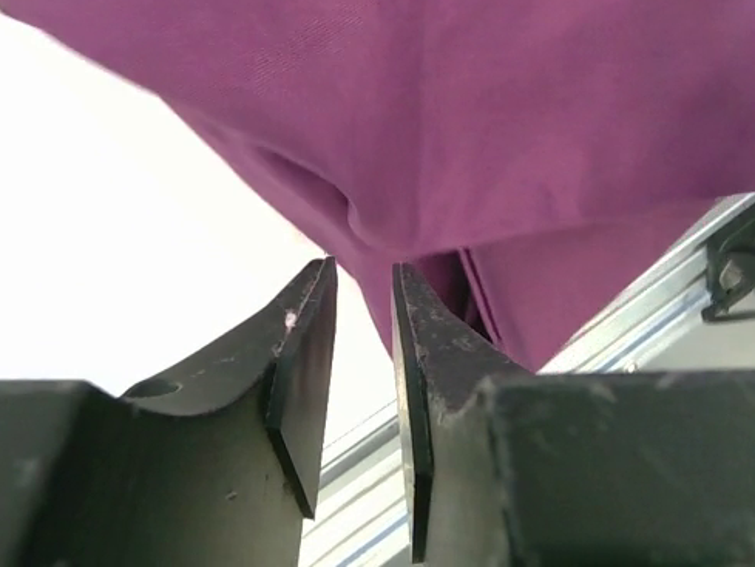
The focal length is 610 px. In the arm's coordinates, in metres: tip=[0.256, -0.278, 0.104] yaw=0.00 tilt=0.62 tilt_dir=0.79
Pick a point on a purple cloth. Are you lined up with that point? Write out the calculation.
Purple cloth: pixel (490, 53)
Going straight down, the gripper lands at: (294, 192)
Gap right in the image ~ 0.075 m
Gap up in the image ~ 0.035 m
Image right, in the arm's axes = (cos(yaw), sin(yaw)) = (cos(0.00), sin(0.00)) = (1.000, 0.000)
Image up, in the arm's axes = (-sin(yaw), cos(yaw)) = (0.000, 1.000)
Move = gap right * image right + gap up * image up = 0.075 * (1.000, 0.000) + 0.035 * (0.000, 1.000) = (0.075, 0.035) m
New position = tip + move = (0.256, -0.278) + (0.075, 0.035) = (0.331, -0.243) m
Length of the move = sqrt(0.075**2 + 0.035**2) = 0.083 m
Lined up (within 0.02 m)? 0.083 >= 0.02, so no
